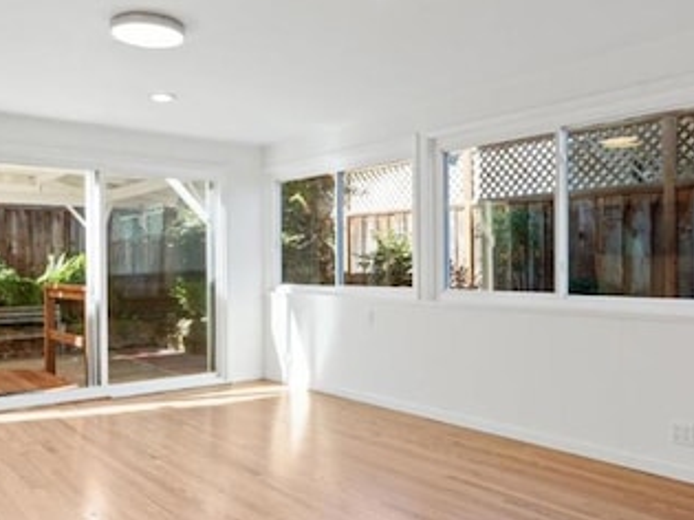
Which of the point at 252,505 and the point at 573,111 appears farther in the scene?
the point at 573,111

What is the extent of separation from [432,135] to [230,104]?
1487 mm

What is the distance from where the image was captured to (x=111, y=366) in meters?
5.74

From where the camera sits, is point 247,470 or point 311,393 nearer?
point 247,470

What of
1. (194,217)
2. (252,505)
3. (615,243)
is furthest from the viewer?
(194,217)

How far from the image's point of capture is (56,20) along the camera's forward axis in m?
3.23

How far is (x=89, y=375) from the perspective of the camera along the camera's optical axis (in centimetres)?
568

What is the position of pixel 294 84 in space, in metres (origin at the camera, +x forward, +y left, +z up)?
(4.46, 0.35, 1.14)

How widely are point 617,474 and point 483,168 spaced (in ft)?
7.05

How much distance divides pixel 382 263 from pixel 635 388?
2287mm

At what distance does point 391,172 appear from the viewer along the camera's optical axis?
5451 millimetres

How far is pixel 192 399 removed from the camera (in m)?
5.62

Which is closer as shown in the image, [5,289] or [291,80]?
[291,80]

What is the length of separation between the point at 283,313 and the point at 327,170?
144cm

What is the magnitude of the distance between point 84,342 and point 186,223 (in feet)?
4.61

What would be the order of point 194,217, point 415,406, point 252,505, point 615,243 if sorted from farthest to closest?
point 194,217 → point 415,406 → point 615,243 → point 252,505

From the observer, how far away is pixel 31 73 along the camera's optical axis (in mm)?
4075

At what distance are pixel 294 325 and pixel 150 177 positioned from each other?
1855 millimetres

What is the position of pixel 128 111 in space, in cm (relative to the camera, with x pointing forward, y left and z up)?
(511, 166, 112)

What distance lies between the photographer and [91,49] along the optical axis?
365 cm

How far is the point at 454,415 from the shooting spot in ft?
15.6

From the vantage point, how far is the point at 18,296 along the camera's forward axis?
5.57 m

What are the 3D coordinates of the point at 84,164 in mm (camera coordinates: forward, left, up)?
(5571, 2177, 788)
